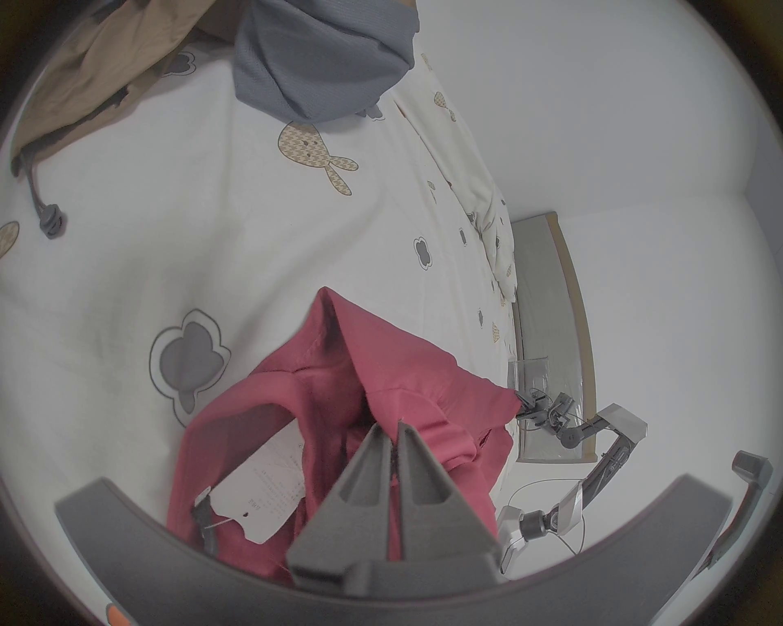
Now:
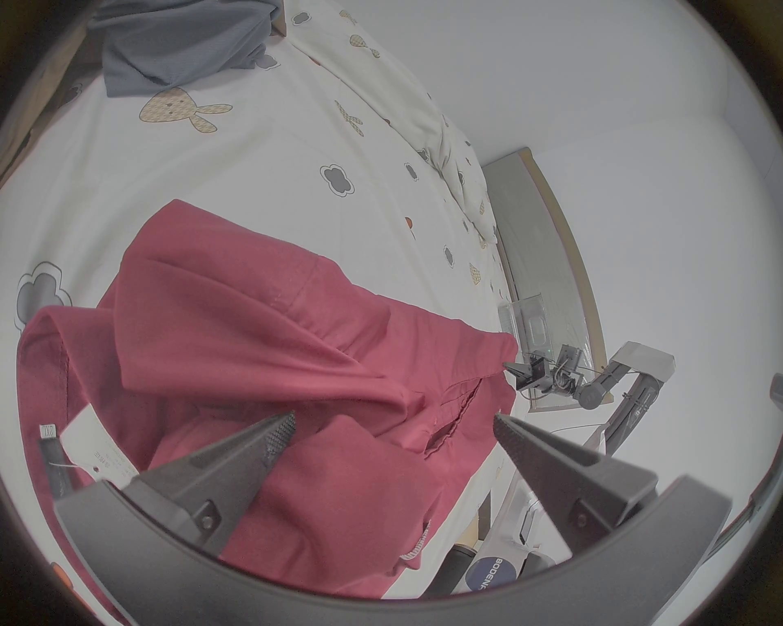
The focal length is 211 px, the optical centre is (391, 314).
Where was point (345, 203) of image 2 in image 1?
[427, 275]
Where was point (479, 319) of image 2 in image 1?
[495, 374]
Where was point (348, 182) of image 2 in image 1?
[429, 255]
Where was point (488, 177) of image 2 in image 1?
[515, 237]
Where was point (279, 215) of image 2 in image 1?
[392, 288]
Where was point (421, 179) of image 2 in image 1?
[468, 243]
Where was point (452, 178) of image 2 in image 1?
[490, 242]
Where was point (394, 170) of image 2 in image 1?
[453, 237]
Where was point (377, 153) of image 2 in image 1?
[443, 221]
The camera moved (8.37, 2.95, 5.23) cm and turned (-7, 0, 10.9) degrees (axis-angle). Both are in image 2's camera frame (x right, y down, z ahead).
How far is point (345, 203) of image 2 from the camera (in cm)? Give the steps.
Match in image 1: (427, 275)
Lens distortion: too large to triangulate
Depth by eye ≈ 21.2 cm
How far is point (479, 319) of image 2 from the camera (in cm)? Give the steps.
Match in image 1: (495, 374)
Lens distortion: too large to triangulate
Depth by eye ≈ 47.2 cm
